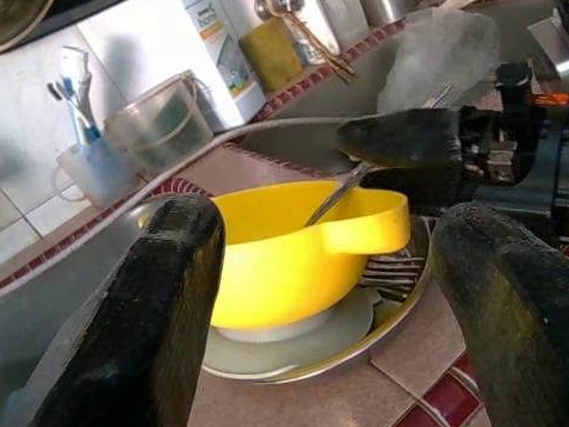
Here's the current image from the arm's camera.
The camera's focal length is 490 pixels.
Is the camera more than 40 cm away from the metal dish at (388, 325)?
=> No
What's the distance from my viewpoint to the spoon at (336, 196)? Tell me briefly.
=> Looks like 26.6 cm.
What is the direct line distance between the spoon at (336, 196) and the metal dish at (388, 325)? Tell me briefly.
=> Straight line: 7.5 cm.
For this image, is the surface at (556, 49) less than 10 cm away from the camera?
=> No
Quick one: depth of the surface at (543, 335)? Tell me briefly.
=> Depth: 6.3 cm.
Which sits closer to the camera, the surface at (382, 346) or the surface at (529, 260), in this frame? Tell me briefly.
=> Should be the surface at (529, 260).
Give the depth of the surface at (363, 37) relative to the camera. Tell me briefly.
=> Looks like 74.6 cm.
